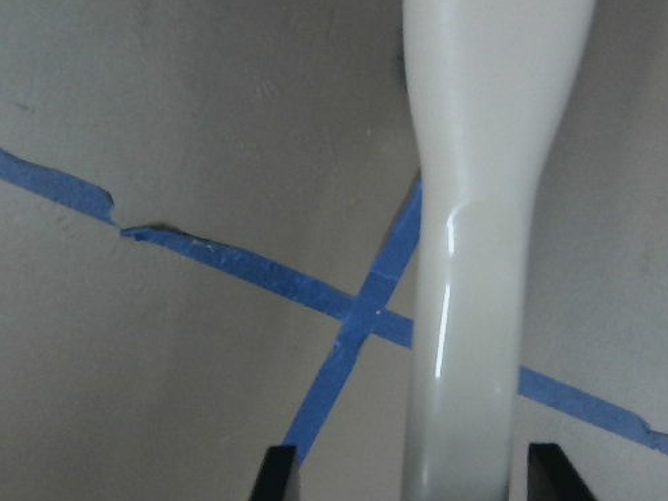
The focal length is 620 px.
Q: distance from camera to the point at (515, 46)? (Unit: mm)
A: Approximately 120 mm.
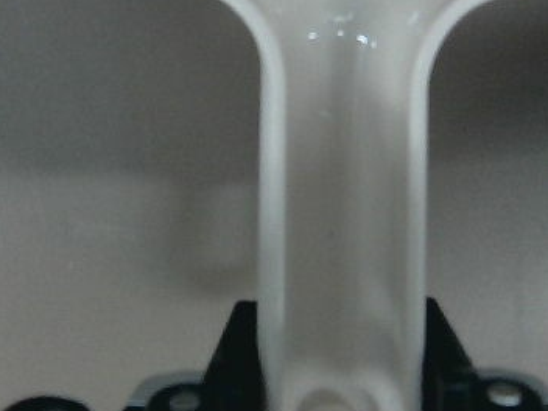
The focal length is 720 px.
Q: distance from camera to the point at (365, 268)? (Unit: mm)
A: Approximately 148 mm.
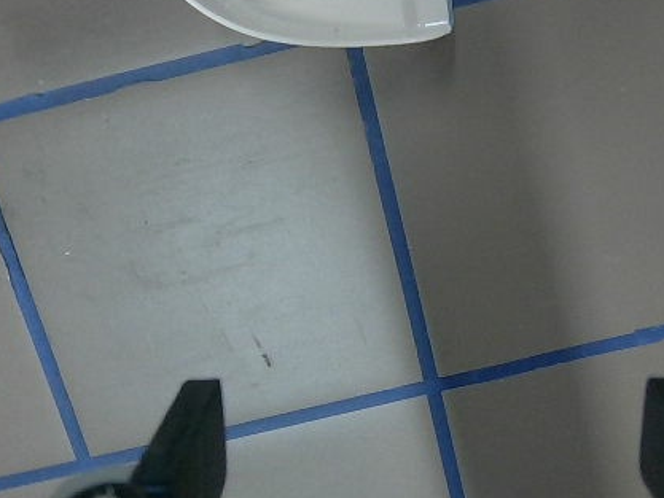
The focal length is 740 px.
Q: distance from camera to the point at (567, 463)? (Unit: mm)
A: Approximately 480 mm.
